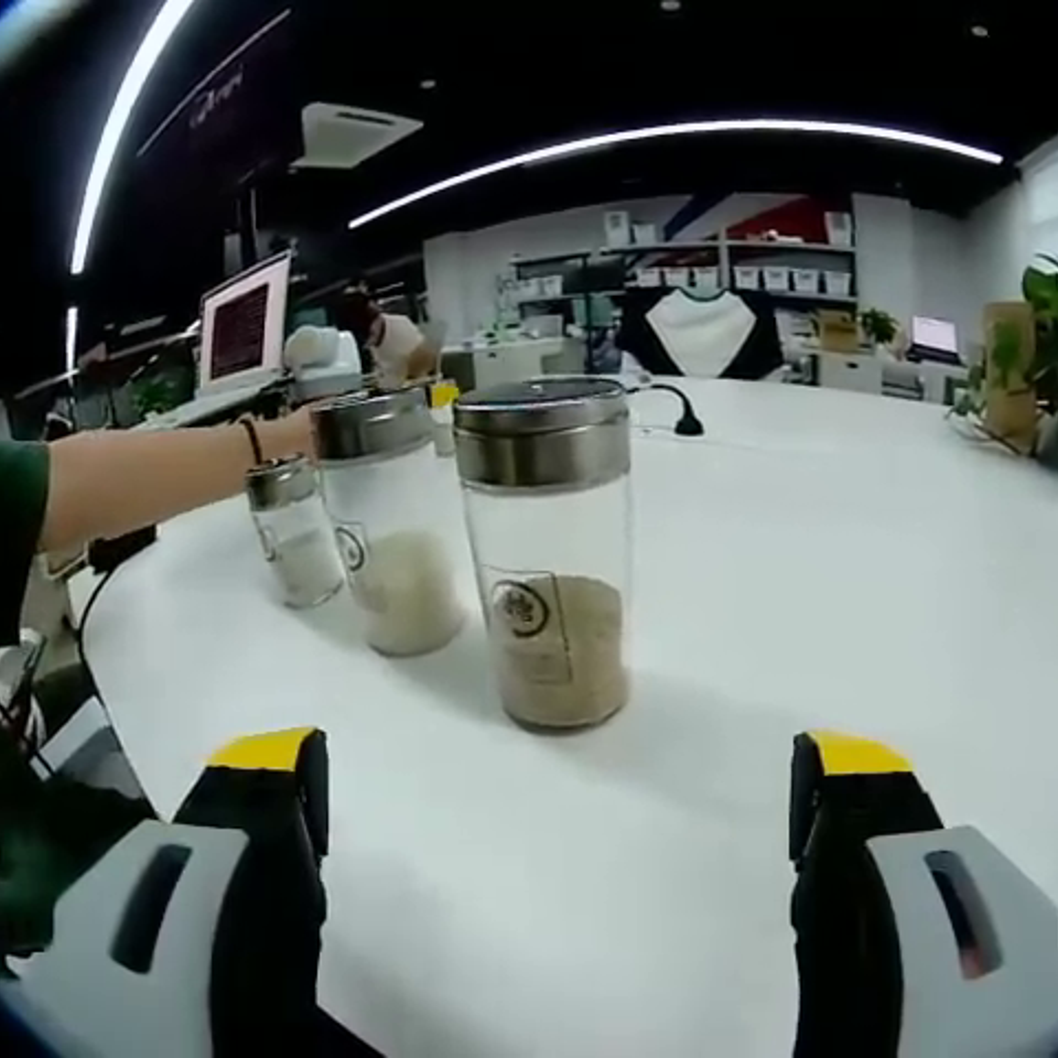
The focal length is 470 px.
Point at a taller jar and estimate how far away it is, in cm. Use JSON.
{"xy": [543, 446], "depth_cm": 12.0}
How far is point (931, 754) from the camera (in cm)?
12.0
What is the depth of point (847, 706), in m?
0.15
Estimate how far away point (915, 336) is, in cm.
214.8
